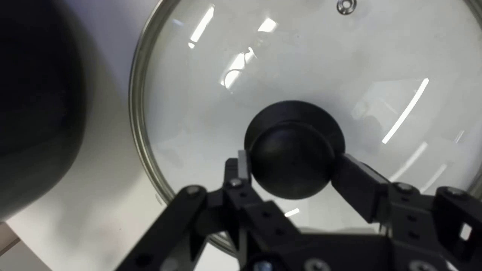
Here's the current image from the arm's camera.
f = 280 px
What's the minimum gripper opening that fits around the black knob @ (293, 166)?
A) 14 mm
B) 58 mm
C) 29 mm
Answer: B
Which object, the lid @ (301, 68) or the black knob @ (293, 166), has more distance to the camera?
A) the lid
B) the black knob
Answer: A
